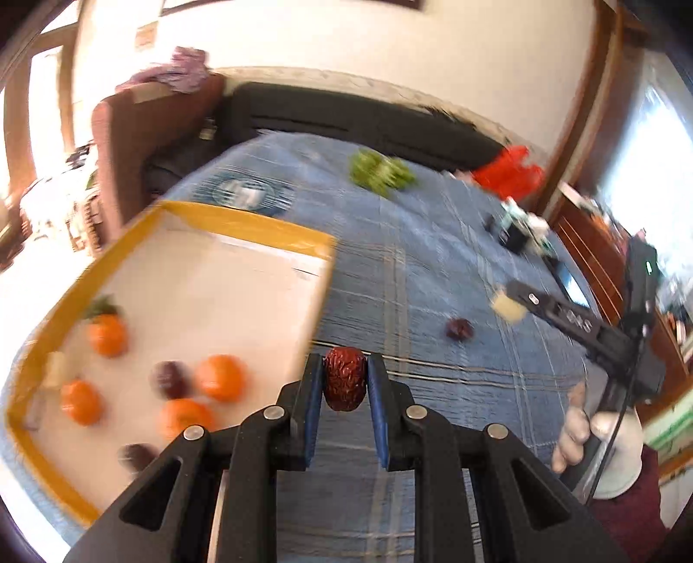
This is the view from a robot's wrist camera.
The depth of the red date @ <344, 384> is 10 cm.
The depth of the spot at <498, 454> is 5 cm.
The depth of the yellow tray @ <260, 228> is 28 cm.
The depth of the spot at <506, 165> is 96 cm.
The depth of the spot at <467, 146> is 127 cm.
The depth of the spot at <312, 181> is 44 cm.
